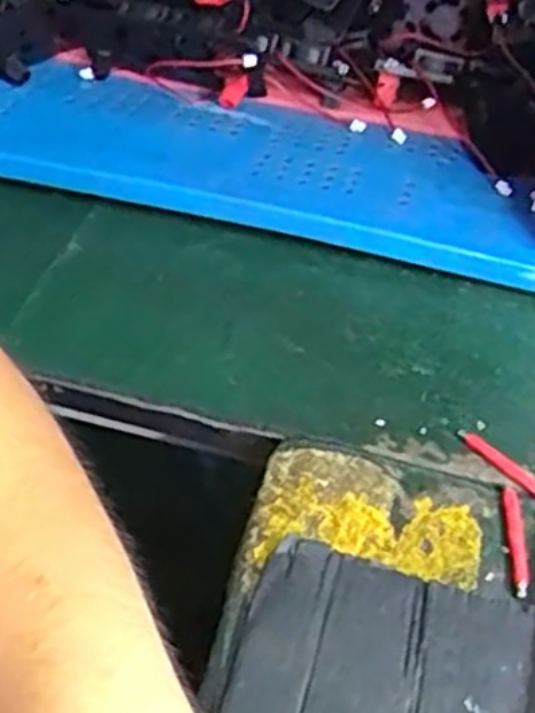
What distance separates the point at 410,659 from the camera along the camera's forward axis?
1.130 feet

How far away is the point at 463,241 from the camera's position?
52.8 cm

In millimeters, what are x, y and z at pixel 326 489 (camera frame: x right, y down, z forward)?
(25, 58, 404)

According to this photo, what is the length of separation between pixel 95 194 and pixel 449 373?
0.243 metres

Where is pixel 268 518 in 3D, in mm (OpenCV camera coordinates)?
(0, 68, 390)

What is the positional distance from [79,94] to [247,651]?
1.536 feet

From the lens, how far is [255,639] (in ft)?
1.125

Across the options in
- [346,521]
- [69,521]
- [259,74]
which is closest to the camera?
[69,521]

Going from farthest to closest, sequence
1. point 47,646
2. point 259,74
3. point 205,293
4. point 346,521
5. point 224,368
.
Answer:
1. point 259,74
2. point 205,293
3. point 224,368
4. point 346,521
5. point 47,646

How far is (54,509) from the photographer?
273 millimetres

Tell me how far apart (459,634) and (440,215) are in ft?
0.925

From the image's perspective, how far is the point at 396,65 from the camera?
27.16 inches

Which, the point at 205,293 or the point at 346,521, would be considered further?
the point at 205,293

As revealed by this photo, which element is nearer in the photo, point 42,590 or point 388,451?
point 42,590

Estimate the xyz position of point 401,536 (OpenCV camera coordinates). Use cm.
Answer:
(5.6, 7.5, 39.1)

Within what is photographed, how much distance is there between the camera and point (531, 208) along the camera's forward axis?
0.582 meters

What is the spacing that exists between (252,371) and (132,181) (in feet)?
0.551

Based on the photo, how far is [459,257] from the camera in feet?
1.725

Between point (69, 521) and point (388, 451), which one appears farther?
point (388, 451)

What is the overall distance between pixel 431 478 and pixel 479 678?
3.92 inches

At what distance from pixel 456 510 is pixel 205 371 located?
140mm

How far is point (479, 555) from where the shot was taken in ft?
1.273

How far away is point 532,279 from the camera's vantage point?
524mm
